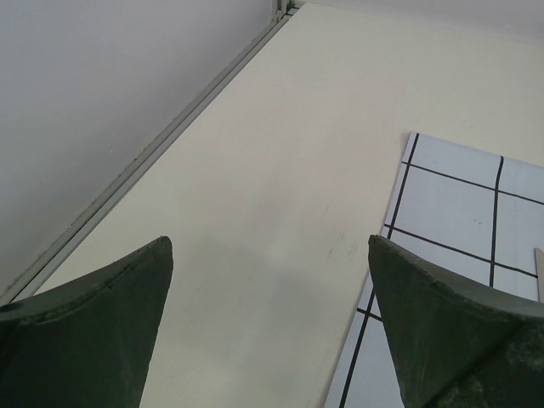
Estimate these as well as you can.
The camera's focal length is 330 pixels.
> How far from the camera would you say the spot at (451, 310) is? (Unit: cm) A rough figure will do.
8 centimetres
> I wonder if the spot at (106, 167) is further away from the camera than the spot at (33, 367).
Yes
> I want to know how far the spot at (33, 367) is from the spot at (178, 117). (Unit: cm) A rough figure will do.
42 centimetres
